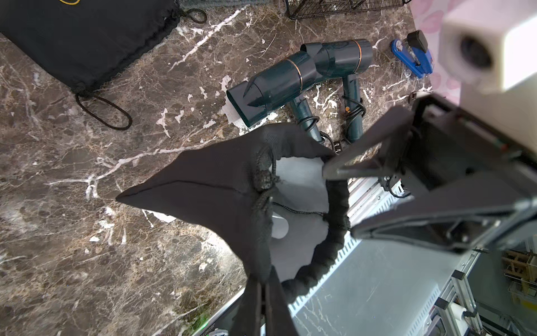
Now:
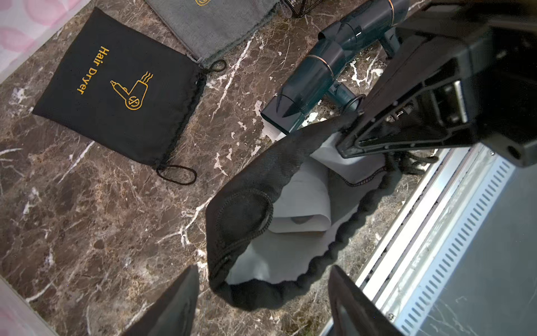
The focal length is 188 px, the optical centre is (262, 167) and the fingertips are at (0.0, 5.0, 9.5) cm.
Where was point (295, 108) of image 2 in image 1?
[261, 102]
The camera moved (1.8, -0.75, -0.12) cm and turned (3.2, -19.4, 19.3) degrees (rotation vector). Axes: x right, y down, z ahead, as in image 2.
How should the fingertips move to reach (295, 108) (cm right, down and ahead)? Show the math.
Same point in image 1: (261, 102)
Lens distortion: small
With the camera's turn undone = (261, 102) rotated by (-3.2, 19.4, -19.3) degrees = (304, 104)
Shift in x = 304 − 295 = 9 px, too small to triangulate
Depth by eye ≈ 30.5 cm
Right of the camera ≈ 5.3 cm
Down from the camera ≈ -8.9 cm
Offset = (right, down, depth) − fingertips = (5.3, -8.9, 30.5) − (0.0, 5.0, 9.5) = (5.3, -13.9, 21.0) cm
Is that point where the fingertips would close? no
